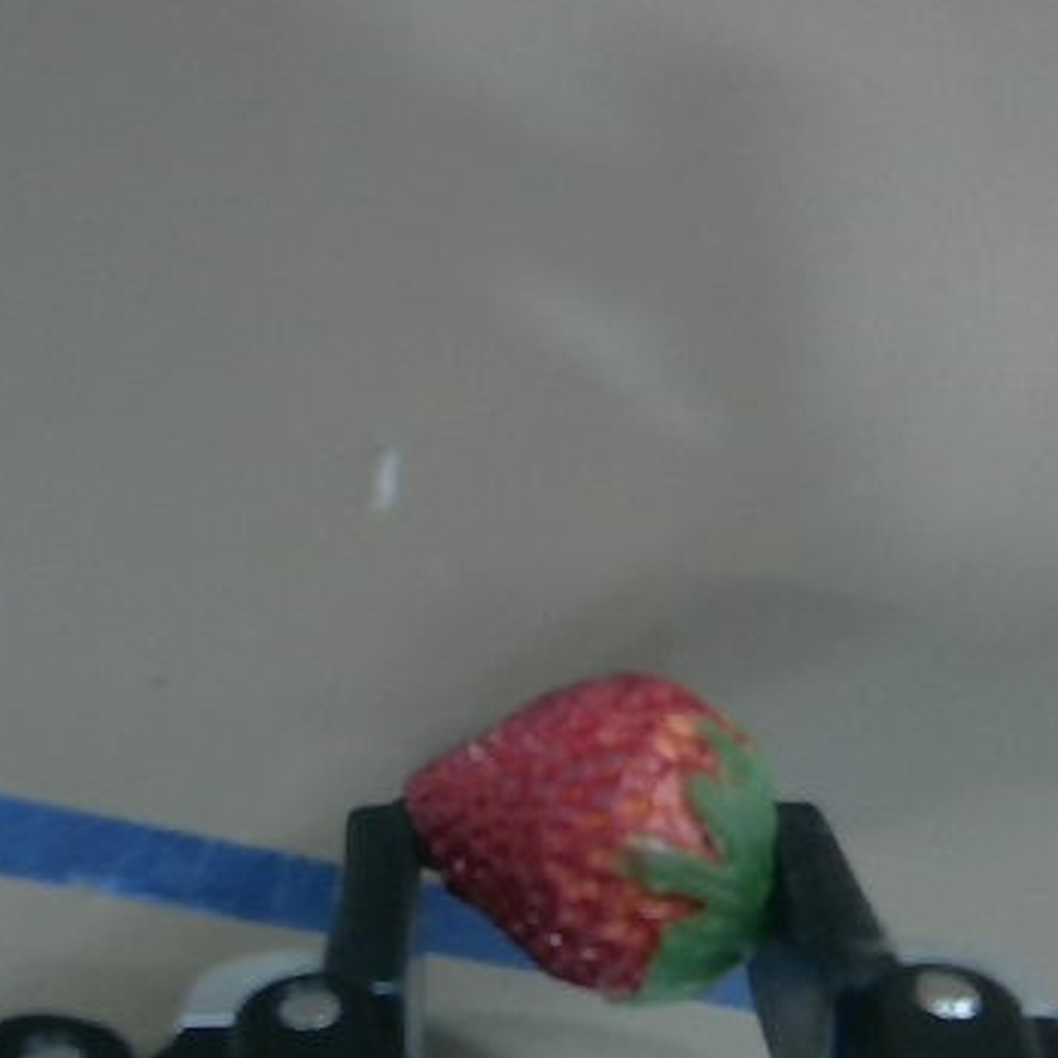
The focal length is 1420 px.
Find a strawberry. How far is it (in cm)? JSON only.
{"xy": [603, 825], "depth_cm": 13.6}
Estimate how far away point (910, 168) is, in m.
0.144
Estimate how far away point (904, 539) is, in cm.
16.3
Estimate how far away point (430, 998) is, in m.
0.171
